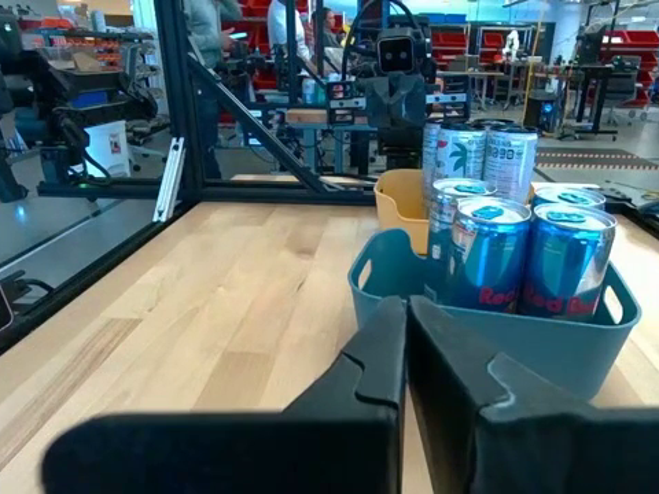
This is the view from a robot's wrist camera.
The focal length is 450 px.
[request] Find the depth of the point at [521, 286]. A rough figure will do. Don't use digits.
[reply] two hundred ninety-four millimetres
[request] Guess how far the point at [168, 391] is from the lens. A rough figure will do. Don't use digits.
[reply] three hundred fifty millimetres
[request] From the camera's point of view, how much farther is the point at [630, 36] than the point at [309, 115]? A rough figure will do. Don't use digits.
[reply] one thousand nine hundred eighty-three millimetres
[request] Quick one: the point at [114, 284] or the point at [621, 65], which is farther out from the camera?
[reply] the point at [621, 65]
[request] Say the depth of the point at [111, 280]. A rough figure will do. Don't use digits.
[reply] five hundred twenty-five millimetres
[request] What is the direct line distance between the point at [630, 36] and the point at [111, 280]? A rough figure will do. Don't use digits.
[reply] five thousand four hundred eighty-four millimetres
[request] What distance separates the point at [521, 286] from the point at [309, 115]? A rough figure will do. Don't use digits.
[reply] two thousand one hundred thirty-seven millimetres
